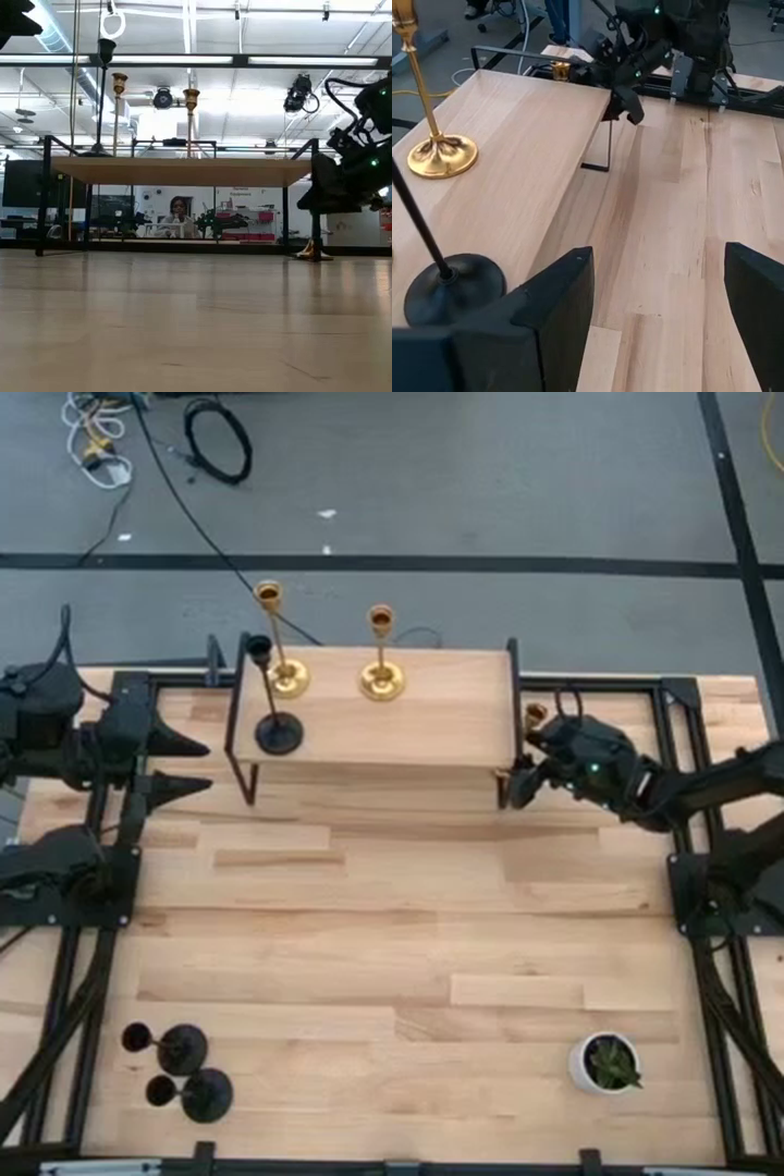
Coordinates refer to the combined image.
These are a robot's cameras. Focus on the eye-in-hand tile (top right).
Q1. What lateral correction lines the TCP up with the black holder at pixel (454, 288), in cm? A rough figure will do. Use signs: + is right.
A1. -14

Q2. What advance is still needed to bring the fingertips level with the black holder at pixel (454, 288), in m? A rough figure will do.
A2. 0.13

